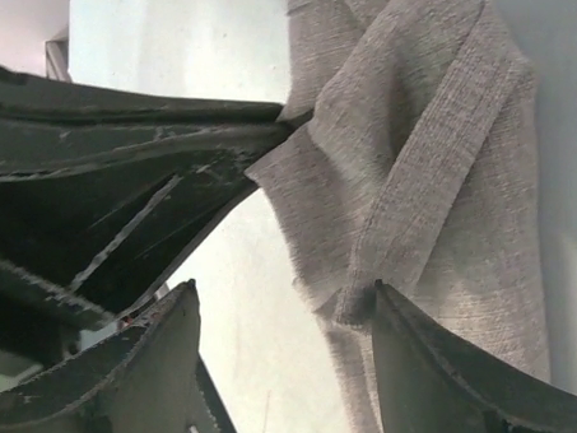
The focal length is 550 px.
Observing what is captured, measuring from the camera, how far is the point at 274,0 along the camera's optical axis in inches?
9.37

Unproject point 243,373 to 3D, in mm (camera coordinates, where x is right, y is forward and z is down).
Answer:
(-27, 338, 97)

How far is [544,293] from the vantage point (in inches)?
6.03

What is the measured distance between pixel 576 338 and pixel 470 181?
52 mm

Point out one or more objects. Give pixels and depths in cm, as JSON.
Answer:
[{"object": "napkin", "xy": [440, 140], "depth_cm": 13.7}]

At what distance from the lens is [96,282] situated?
0.16 metres

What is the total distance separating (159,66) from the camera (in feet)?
1.18

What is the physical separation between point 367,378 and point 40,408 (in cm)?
14.9

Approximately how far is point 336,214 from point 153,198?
0.05 meters

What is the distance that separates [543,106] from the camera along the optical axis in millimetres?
144

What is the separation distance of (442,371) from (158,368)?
5.3 cm

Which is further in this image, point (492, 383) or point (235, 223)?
point (235, 223)

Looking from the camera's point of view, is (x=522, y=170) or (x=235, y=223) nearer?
(x=522, y=170)

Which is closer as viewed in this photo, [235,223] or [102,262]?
[102,262]

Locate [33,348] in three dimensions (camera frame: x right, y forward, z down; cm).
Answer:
(-7.3, 15.7, 3.8)

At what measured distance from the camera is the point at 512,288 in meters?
0.15

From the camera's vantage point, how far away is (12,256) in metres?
0.14

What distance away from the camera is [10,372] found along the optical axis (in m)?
0.15
